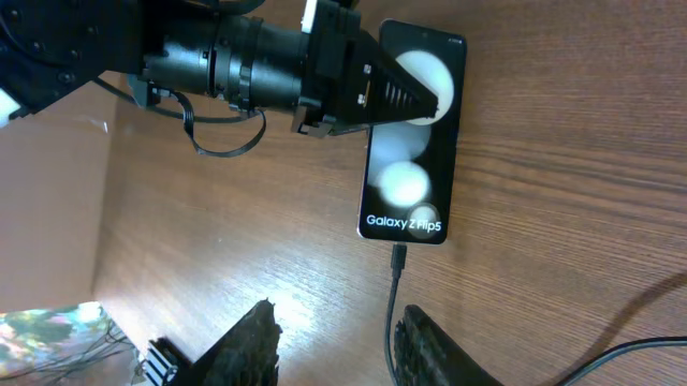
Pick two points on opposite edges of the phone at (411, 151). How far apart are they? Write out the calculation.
Real size ≈ 16.6 cm
Opposite edges: (401, 241), (425, 28)
Apparent size = √((425 - 401)² + (241 - 28)²) = 214 px
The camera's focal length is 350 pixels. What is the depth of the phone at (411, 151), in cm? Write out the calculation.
Depth = focal length × real size / apparent size = 350 × 16.6 / 214 = 27.1 cm
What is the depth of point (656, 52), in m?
0.205
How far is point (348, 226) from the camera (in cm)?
33.7
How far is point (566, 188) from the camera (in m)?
0.228
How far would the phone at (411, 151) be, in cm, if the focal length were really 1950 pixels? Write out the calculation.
Depth = focal length × real size / apparent size = 1950 × 16.6 / 214 = 151.3 cm
